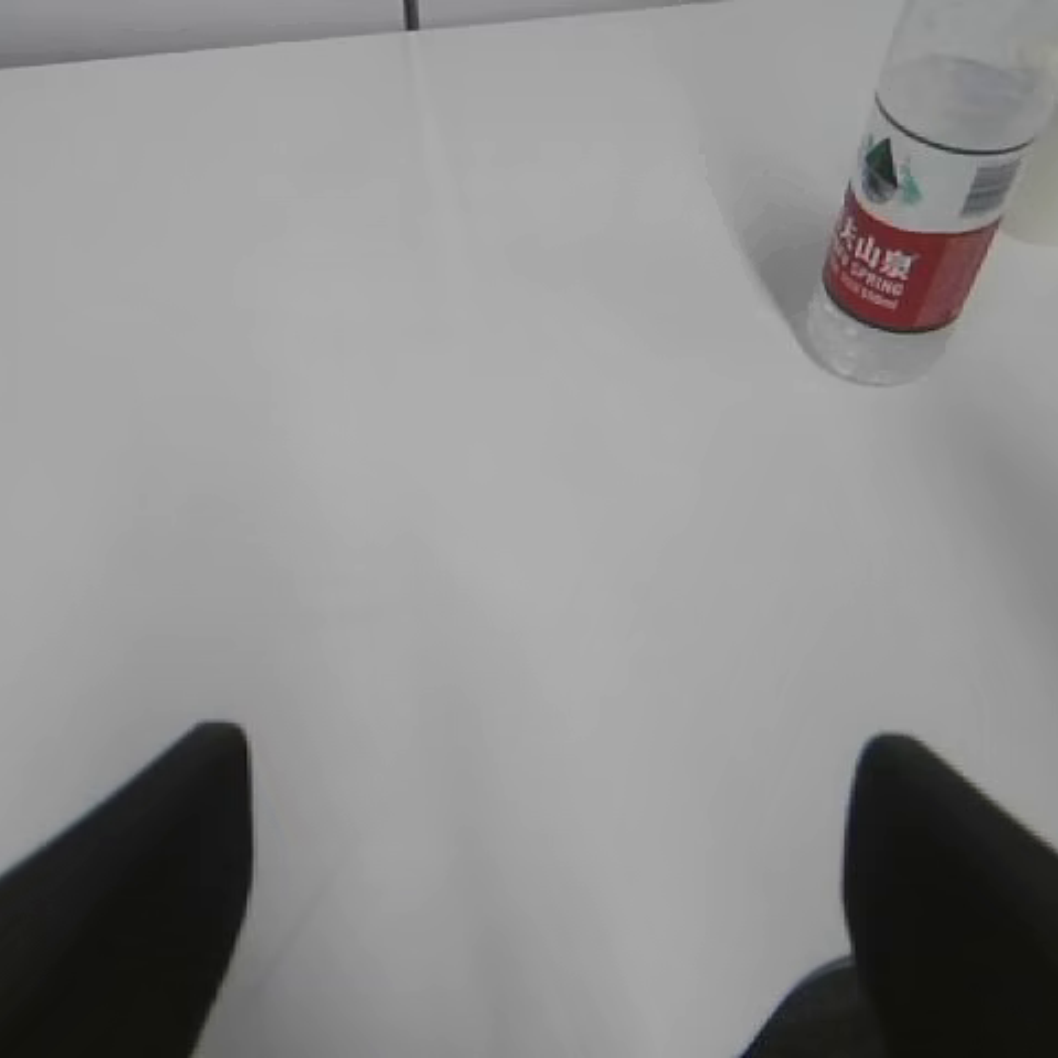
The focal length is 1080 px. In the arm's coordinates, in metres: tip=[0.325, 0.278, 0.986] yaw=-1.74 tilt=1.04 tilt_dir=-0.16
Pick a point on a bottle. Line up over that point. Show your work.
Bottle: at (973, 67)
Spot straight below the gripper: below the image
Offset right in the image ≈ 0.140 m
Offset up in the image ≈ 0.288 m
Image right, in the arm's axes = (cos(yaw), sin(yaw)) = (cos(-1.74), sin(-1.74)) = (-0.168, -0.986)
Image up, in the arm's axes = (-sin(yaw), cos(yaw)) = (0.986, -0.168)
Move = offset right × image right + offset up × image up = 0.140 × (-0.168, -0.986) + 0.288 × (0.986, -0.168) = (0.260, -0.186) m
Target = tip + move = (0.325, 0.278) + (0.260, -0.186) = (0.585, 0.092) m
Distance to move = √(0.260² + (-0.186)²) = 0.320 m
Lined up already (within 0.02 m)? 0.320 ≥ 0.02, so no
